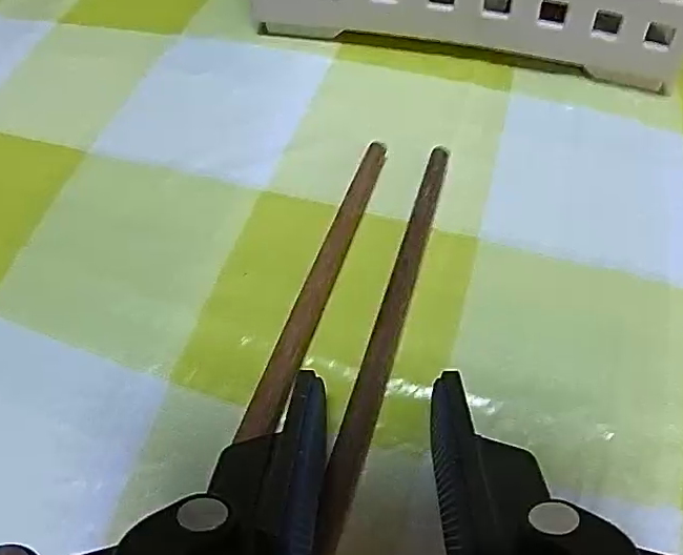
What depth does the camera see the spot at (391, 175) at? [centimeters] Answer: Depth: 17.0 cm.
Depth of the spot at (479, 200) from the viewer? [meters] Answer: 0.164 m from the camera.
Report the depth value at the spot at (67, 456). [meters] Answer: I'd estimate 0.129 m.
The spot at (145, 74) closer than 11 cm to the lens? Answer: No
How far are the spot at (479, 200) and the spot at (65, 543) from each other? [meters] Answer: Approximately 0.128 m.
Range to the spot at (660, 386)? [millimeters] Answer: Depth: 133 mm.
